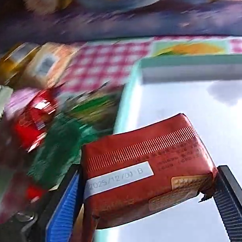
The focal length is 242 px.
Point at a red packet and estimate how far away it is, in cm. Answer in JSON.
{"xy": [147, 165], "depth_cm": 10.6}
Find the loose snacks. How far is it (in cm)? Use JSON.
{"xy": [40, 118], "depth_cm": 22.5}
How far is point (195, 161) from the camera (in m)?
0.11
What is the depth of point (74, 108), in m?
0.27
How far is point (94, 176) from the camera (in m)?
0.10
